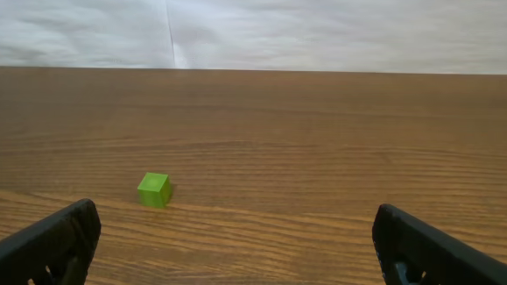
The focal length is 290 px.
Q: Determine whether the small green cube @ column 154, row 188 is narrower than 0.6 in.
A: Nope.
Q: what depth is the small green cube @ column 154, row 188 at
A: Approx. 12.4 in.
